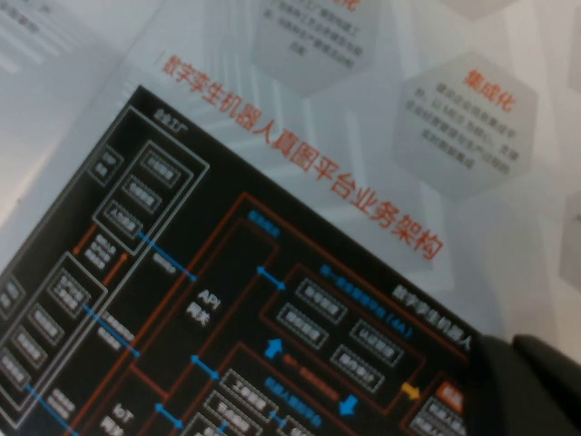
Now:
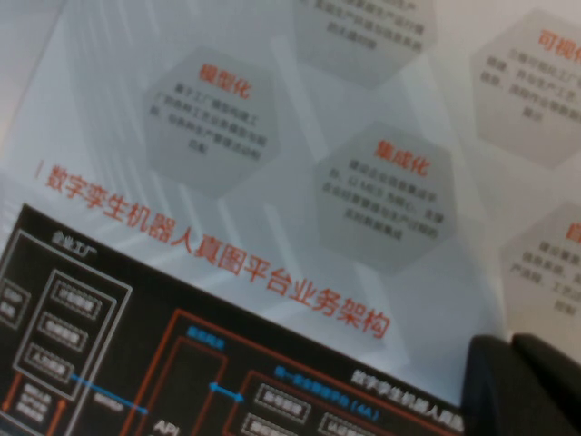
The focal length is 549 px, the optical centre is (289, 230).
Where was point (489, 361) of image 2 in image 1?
on the gripper
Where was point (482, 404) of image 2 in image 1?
on the gripper
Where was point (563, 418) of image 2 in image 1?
on the gripper
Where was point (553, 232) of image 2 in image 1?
out of view
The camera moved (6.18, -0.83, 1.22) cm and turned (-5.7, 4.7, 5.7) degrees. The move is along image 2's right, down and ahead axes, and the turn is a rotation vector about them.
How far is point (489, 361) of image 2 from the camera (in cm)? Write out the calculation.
In image 1: it moves with the camera, so can't triangulate
Depth by eye ~ 10.2 cm
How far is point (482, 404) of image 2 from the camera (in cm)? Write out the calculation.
In image 1: it moves with the camera, so can't triangulate
Depth by eye ~ 10.4 cm
